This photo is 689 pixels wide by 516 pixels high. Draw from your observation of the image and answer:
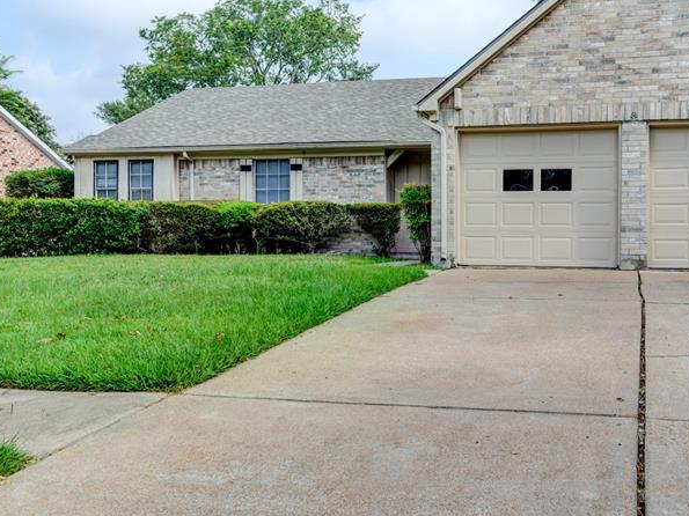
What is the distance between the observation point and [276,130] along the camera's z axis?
17.5 metres

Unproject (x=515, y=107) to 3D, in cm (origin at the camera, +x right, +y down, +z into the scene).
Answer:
(284, -250, 1116)

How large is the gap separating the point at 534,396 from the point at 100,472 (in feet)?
7.41

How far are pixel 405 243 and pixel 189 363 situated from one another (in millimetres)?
11777

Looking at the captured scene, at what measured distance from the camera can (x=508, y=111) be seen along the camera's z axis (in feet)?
36.6

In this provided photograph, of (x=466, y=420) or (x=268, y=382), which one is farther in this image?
(x=268, y=382)

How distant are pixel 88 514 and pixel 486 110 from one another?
32.5 ft

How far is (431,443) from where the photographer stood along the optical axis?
10.4 ft

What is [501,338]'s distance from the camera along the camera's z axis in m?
5.49

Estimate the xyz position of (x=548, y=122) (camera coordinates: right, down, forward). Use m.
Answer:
(3.34, -2.23, 11.04)

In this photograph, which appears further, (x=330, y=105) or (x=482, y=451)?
(x=330, y=105)

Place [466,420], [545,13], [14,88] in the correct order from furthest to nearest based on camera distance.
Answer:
1. [14,88]
2. [545,13]
3. [466,420]

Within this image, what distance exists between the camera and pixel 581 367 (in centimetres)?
446

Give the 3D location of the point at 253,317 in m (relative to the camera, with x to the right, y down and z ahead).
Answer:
(-0.80, 0.52, 6.19)

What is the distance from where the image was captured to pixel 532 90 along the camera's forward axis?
1113 cm

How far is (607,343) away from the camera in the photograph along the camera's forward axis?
5196 millimetres

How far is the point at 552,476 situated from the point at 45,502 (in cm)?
195

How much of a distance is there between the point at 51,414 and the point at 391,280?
5740 mm

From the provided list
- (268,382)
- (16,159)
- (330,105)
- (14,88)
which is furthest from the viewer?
(14,88)

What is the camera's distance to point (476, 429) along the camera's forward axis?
3337 mm

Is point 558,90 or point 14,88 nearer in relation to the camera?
point 558,90

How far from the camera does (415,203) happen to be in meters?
12.6

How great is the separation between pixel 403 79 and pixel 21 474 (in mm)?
18424
